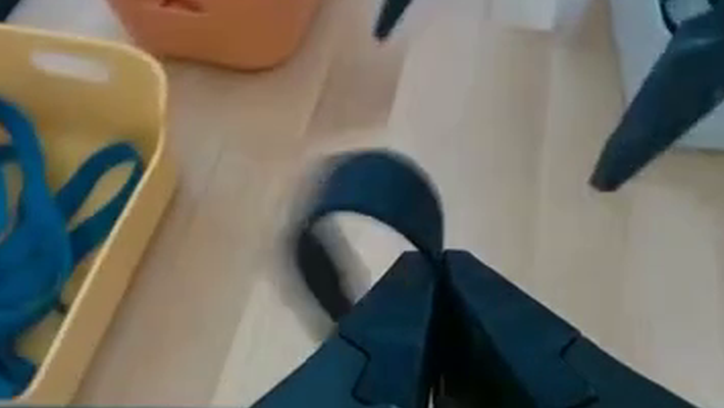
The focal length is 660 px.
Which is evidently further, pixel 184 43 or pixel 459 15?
pixel 459 15

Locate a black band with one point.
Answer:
(370, 209)

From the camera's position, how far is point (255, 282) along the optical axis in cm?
34.7

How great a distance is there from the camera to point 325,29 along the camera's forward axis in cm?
44.6

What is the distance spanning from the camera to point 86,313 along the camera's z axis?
30.0 cm

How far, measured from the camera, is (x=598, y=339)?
1.055 ft

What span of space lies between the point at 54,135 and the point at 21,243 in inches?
3.22

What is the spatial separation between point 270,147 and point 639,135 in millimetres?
246

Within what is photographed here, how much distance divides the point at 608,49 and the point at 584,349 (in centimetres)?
39.6

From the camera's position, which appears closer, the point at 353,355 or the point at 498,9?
the point at 353,355

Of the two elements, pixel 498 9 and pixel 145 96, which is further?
pixel 498 9

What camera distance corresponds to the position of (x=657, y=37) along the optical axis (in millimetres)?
325

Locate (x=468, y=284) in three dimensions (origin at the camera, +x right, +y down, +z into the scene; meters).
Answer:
(0.014, 0.011, 0.090)

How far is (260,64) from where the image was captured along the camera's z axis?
1.374 feet

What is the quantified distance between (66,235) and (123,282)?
0.126 feet

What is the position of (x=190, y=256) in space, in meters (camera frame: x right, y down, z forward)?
(-0.091, 0.027, 0.357)

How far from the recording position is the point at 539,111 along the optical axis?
399mm

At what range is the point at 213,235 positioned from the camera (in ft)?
1.192
